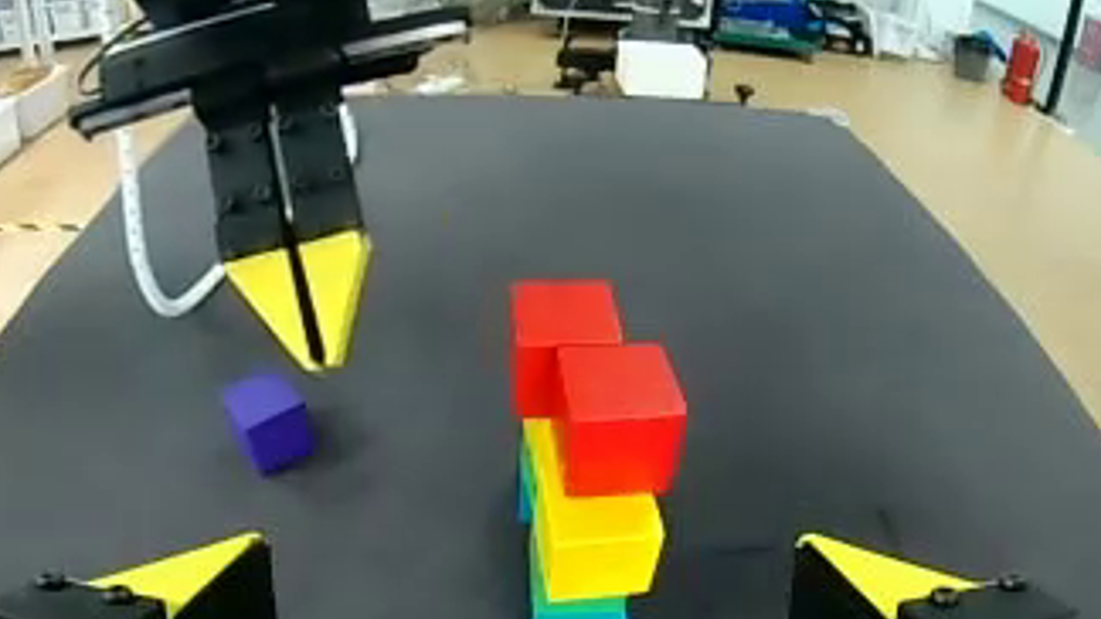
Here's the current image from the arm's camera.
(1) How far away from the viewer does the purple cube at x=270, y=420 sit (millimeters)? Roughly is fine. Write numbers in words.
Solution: Two hundred eighty-seven millimetres
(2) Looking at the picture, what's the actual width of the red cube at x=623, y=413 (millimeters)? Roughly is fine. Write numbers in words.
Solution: Thirty-three millimetres
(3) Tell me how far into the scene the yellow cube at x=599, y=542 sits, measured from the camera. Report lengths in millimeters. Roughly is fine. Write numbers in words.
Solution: One hundred eighty-two millimetres
